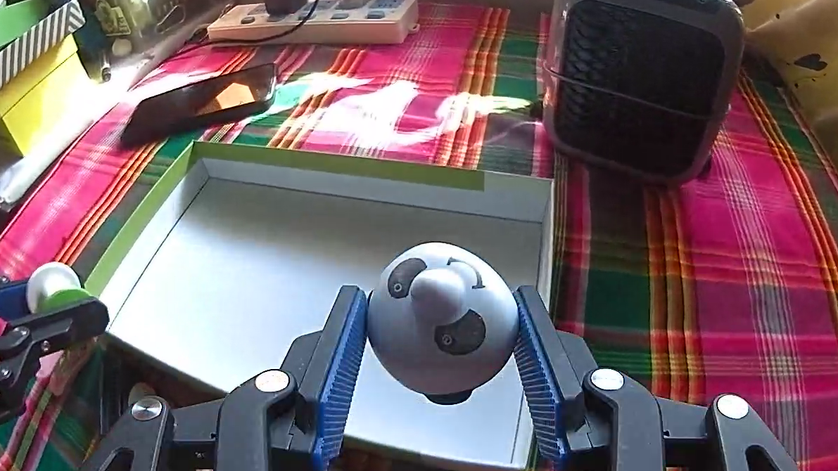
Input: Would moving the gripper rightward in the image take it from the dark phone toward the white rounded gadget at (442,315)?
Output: yes
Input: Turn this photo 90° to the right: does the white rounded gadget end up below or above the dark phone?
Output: below
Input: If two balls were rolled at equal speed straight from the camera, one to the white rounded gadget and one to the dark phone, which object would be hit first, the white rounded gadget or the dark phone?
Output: the white rounded gadget
